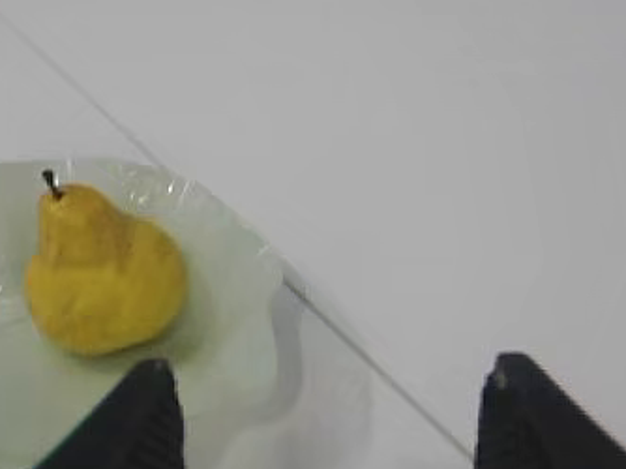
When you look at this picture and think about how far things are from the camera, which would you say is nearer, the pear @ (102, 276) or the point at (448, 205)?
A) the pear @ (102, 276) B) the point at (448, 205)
A
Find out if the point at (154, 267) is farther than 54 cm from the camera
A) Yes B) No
B
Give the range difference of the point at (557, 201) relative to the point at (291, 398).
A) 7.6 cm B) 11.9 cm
B
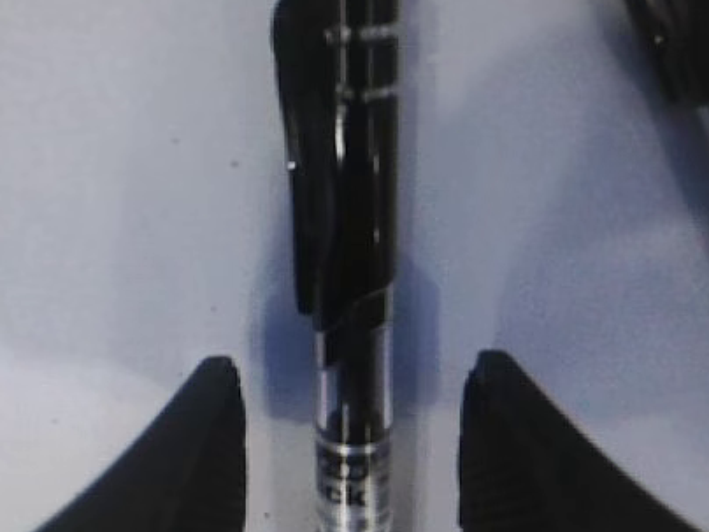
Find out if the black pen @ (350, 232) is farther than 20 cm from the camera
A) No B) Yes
A
